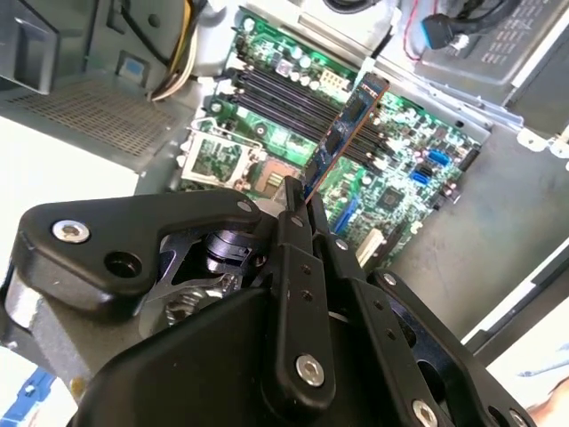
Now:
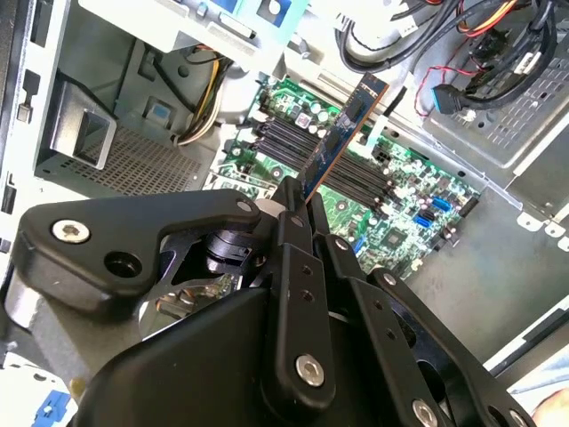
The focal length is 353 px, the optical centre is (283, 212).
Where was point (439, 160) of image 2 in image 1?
[434, 110]
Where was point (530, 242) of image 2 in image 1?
[537, 185]
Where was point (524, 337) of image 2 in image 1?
[532, 281]
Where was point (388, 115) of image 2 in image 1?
[374, 58]
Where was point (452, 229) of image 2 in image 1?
[453, 185]
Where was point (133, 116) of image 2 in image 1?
[105, 73]
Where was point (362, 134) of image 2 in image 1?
[348, 81]
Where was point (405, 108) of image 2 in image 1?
[394, 53]
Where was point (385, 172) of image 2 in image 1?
[376, 122]
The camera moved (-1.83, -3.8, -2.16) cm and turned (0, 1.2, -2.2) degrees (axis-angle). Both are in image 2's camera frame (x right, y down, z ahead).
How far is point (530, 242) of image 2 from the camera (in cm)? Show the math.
In image 1: (537, 185)
Lens distortion: small
Without the rotation = (537, 185) rotated by (0, -1.2, 2.2) degrees = (527, 195)
Parallax in y = 195 - 242 = -47 px
Pixels from centre = 195 - 212 = -17 px
Depth = (focal length * move down - pixels from centre * move ahead) / parallax = (353 * (-3.8) - (-17) * (-2.16)) / (-47) = (-1341.4 - 36.72) / (-47) = -1378.12 / (-47) = 29.3 cm
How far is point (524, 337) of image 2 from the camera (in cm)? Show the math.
In image 1: (532, 281)
Lens distortion: small
Without the rotation = (532, 281) rotated by (0, -1.2, 2.2) degrees = (518, 289)
Parallax in y = 289 - 337 = -48 px
Pixels from centre = 289 - 212 = 77 px
Depth = (focal length * move down - pixels from centre * move ahead) / parallax = (353 * (-3.8) - 77 * (-2.16)) / (-48) = (-1341.4 - (-166.32)) / (-48) = -1175.08 / (-48) = 24.5 cm
